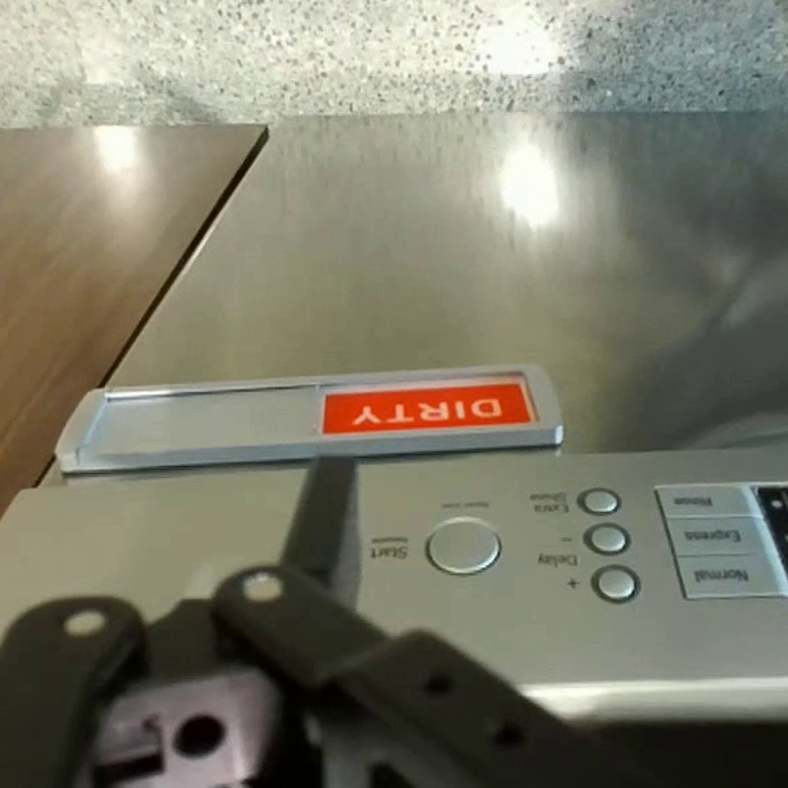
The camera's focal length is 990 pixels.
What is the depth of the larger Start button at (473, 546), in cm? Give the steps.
True span ~ 2.2 cm
Opposite edges: (424, 546), (501, 546)
Span in the image = 501 - 424 = 77 px
Distance from the camera = focal length * true span / span in the image = 990 * 2.2 / 77 = 28.3 cm
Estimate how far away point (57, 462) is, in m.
0.34
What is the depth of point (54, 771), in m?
0.09
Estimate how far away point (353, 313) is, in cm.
46.8
